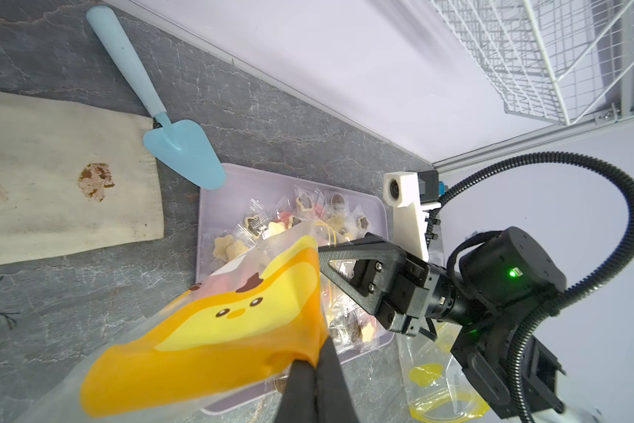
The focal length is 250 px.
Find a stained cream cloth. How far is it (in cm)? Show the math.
Pixel: (37, 152)
Edges: (58, 101), (58, 255)
Apparent span = 255 − 101 = 154 px
True span ≈ 13.3 cm
Depth = focal length × true span / apparent span = 250 × 13.3 / 154 = 21.6 cm
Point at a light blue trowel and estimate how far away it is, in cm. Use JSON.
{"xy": [177, 143], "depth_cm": 28.9}
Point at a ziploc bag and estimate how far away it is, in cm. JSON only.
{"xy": [445, 402], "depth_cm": 46.9}
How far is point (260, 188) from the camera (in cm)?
35.3
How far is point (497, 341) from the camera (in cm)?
23.0
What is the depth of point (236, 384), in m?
0.08
